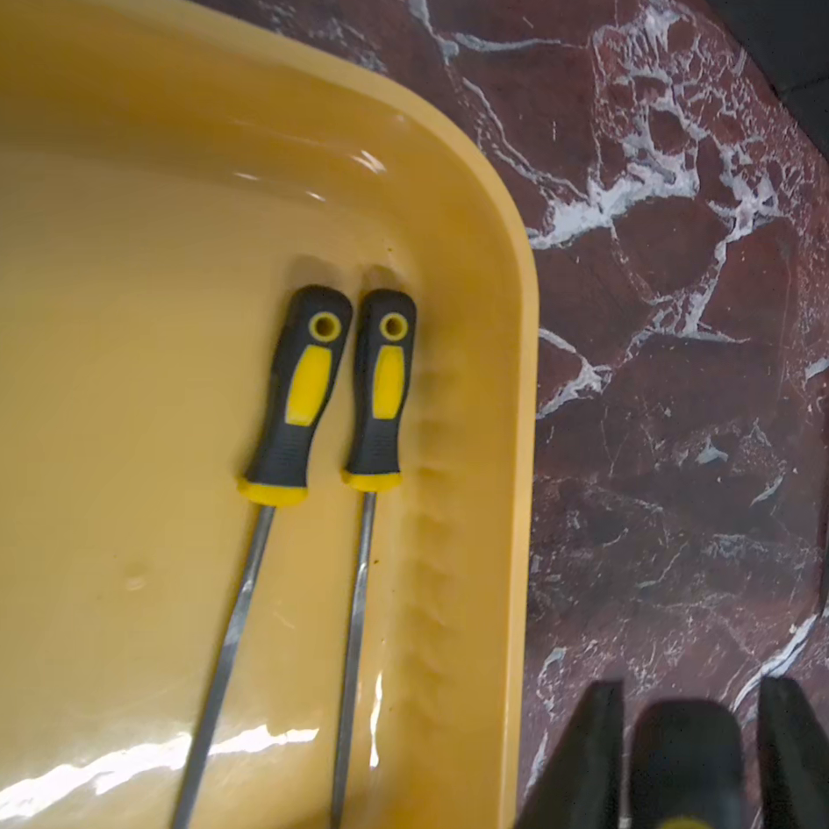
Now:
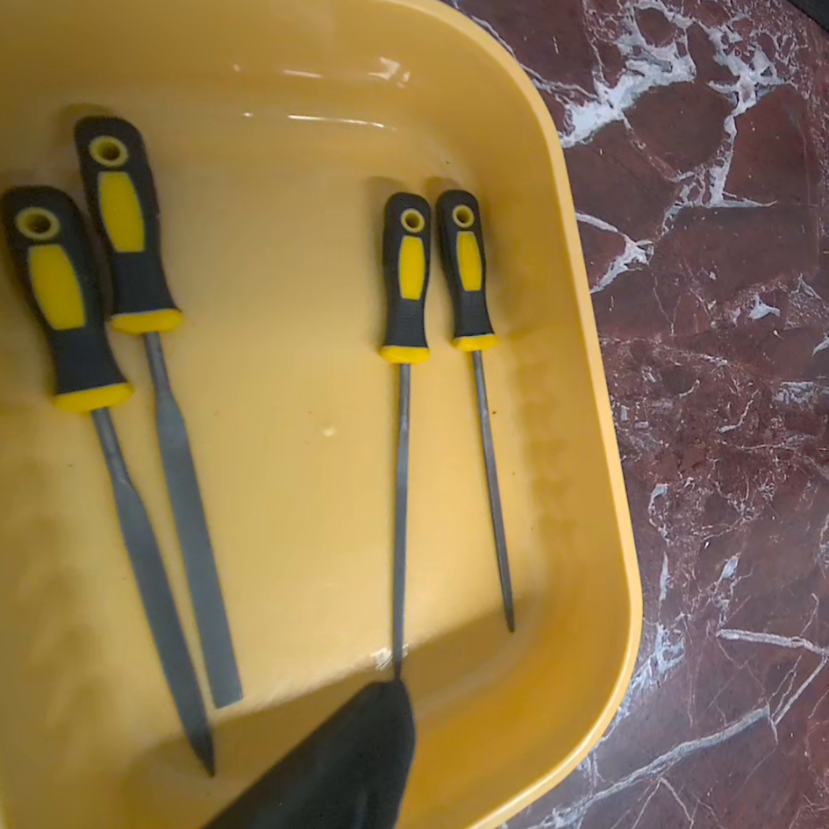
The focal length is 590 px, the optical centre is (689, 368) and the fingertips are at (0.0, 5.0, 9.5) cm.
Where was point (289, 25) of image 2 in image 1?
[202, 72]
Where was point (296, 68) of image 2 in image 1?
[209, 117]
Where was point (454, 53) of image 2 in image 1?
[420, 150]
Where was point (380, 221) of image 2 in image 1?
[281, 317]
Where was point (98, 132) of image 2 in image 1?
out of view
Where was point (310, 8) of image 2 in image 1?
[235, 67]
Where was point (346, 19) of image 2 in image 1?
[292, 93]
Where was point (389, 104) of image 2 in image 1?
[329, 174]
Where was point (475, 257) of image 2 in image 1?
[398, 378]
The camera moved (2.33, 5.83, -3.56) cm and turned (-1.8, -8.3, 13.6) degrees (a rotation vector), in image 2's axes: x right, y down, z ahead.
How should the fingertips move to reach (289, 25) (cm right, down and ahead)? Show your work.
In image 1: (202, 72)
Lens distortion: small
With the camera's turn undone = (202, 72) rotated by (1.8, 8.3, -13.6) degrees = (276, 184)
Disparity in y = 184 - 25 = 159 px
Pixels from centre = 184 - 368 = -184 px
Depth = (focal length * move down - pixels from centre * move ahead) / disparity = (590 * 5.83 - (-184) * (-3.56)) / 159 = (3439.7 - 655.04) / 159 = 2784.66 / 159 = 17.5 cm
Right of the camera ~ -11.9 cm
Down from the camera ~ -9.6 cm
Offset = (right, down, depth) - fingertips = (-11.9, -9.6, 17.5) - (0.0, 5.0, 9.5) = (-11.9, -14.6, 8.0) cm
Would the fingertips close on that exact spot? no
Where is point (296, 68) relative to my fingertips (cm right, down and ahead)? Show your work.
In image 1: (209, 117)
Lens distortion: small
With the camera's turn undone = (209, 117) rotated by (1.8, 8.3, -13.6) degrees = (291, 222)
Disparity in y = 222 - 68 = 154 px
Pixels from centre = 222 - 368 = -146 px
Depth = (focal length * move down - pixels from centre * move ahead) / disparity = (590 * 5.83 - (-146) * (-3.56)) / 154 = (3439.7 - 519.76) / 154 = 2919.94 / 154 = 19.0 cm
Right of the camera ~ -12.7 cm
Down from the camera ~ -9.1 cm
Offset = (right, down, depth) - fingertips = (-12.7, -9.1, 19.0) - (0.0, 5.0, 9.5) = (-12.7, -14.1, 9.5) cm
Would the fingertips close on that exact spot? no
